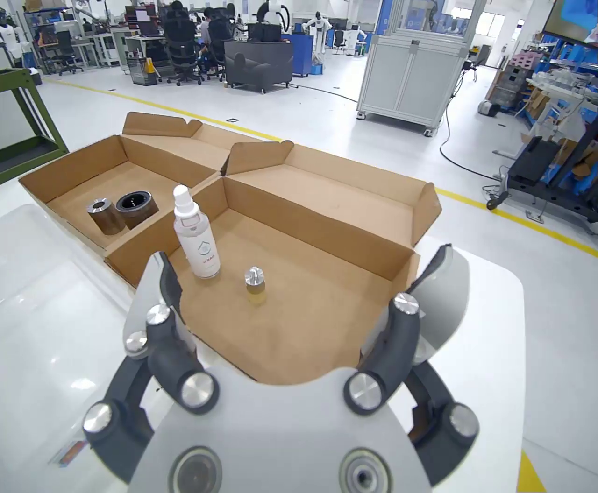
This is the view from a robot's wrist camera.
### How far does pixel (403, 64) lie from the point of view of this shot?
Somewhere near 188 centimetres.

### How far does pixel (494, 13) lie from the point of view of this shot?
Somewhere near 376 centimetres.

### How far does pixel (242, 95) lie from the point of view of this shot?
Somewhere near 314 centimetres.

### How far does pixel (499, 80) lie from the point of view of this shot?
Somewhere near 276 centimetres.

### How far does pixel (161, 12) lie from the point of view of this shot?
Somewhere near 324 centimetres.

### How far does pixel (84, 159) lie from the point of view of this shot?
Somewhere near 46 centimetres.

